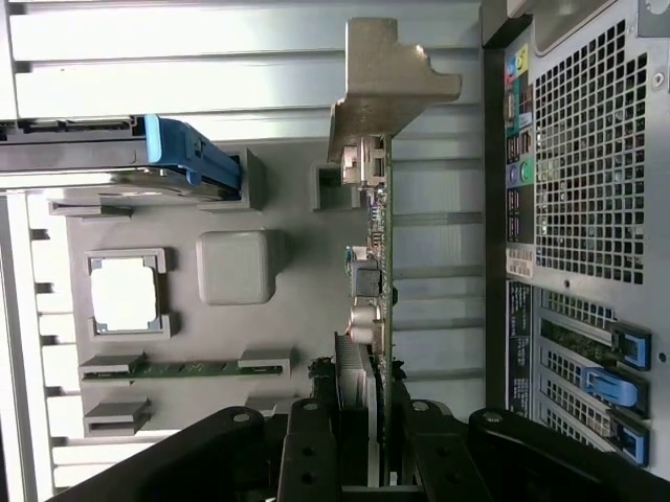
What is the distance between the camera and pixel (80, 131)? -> 14.6 cm
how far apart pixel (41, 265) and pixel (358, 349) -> 28.0 cm
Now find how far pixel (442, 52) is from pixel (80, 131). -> 24.4 cm
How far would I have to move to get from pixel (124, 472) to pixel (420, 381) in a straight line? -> 26.2 cm
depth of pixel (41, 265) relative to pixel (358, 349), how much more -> 16.3 cm
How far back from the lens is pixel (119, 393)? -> 30.2 cm
